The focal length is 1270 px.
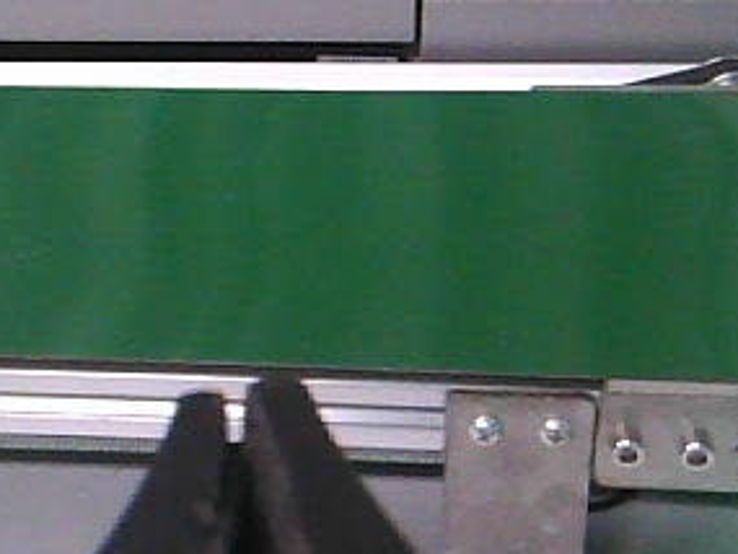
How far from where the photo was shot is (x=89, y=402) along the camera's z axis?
30.5cm

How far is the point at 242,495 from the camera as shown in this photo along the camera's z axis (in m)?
0.094

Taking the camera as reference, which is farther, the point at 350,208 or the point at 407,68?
the point at 407,68

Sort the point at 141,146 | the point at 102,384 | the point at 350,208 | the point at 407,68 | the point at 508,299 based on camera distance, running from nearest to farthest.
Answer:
1. the point at 102,384
2. the point at 508,299
3. the point at 350,208
4. the point at 141,146
5. the point at 407,68

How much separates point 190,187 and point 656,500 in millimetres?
150

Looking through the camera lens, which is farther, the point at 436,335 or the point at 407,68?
the point at 407,68

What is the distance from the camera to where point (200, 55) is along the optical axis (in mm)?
615

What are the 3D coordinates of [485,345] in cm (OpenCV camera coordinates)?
(2.7, 1.6, 31.1)

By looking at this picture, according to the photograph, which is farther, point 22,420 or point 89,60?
point 89,60

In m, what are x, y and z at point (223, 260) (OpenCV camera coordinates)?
(-0.038, -0.004, 0.338)

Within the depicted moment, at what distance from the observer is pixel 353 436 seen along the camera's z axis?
1.013 ft

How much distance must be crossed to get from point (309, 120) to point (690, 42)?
0.897 ft

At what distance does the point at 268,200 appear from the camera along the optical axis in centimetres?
36.5

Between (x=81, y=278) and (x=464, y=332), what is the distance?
100mm

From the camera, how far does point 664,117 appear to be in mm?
411

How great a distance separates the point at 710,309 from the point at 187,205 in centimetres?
14.1

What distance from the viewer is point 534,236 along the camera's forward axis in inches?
13.80

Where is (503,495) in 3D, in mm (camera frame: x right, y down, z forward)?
(31, 51, 314)

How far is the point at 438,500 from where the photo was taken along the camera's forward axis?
327 mm

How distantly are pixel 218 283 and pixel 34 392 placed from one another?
0.055m

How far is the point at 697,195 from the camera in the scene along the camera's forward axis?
37.0 centimetres

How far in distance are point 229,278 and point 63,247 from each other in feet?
0.159

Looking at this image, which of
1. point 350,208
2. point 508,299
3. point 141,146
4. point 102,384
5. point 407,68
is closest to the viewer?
point 102,384
